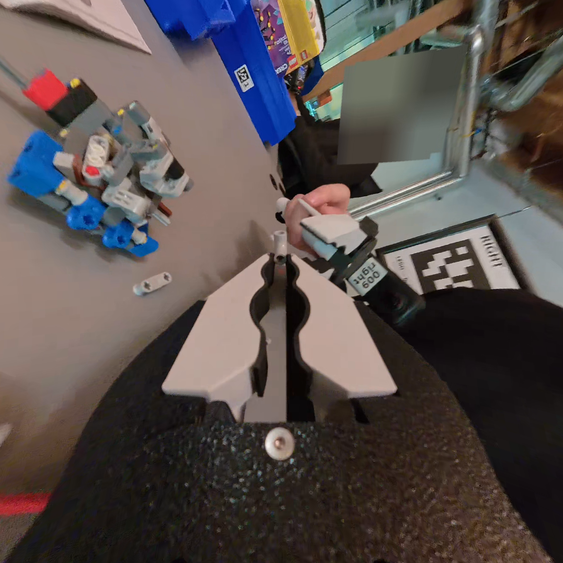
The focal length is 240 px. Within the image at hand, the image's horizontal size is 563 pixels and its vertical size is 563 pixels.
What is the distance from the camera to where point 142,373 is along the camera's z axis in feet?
0.224

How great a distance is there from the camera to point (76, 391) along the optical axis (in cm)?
9.8

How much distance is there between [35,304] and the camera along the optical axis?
0.309 feet

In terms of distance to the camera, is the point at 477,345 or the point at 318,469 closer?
the point at 318,469

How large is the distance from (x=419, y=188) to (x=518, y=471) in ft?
14.963

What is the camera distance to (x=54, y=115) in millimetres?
110

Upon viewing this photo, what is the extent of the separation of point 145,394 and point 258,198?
1.193 feet

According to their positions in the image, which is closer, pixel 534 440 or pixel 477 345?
pixel 534 440

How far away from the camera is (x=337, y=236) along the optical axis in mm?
171

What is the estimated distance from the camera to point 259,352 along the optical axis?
0.075m

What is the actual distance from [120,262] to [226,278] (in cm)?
10.3

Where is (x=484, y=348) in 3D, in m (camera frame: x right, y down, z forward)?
(0.237, 0.078, 0.275)

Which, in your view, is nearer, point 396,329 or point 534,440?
point 534,440

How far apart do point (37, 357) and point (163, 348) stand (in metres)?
0.058

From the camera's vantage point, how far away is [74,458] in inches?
2.05

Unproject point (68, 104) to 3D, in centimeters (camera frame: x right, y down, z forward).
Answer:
(-10.0, -8.3, 11.1)

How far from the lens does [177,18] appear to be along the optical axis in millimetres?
248
